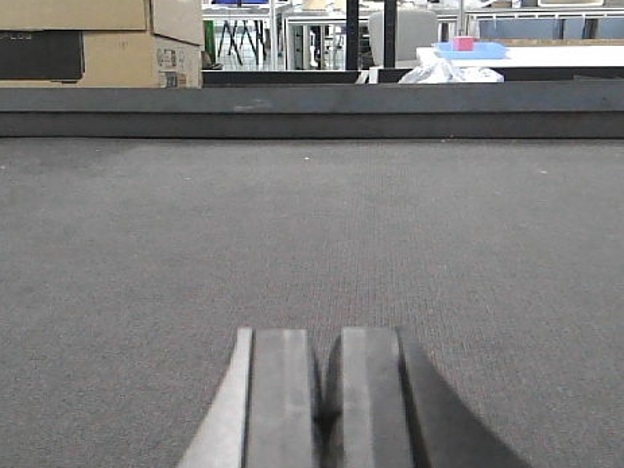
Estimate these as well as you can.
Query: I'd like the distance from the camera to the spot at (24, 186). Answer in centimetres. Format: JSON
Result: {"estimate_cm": 79}
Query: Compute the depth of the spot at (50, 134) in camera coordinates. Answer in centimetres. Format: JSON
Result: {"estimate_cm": 102}
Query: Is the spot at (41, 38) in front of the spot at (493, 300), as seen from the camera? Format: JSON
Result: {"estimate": false}
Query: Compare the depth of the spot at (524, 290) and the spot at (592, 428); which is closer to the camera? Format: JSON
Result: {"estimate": "spot at (592, 428)"}
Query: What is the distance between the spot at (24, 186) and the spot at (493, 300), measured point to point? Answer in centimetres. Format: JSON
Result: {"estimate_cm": 56}
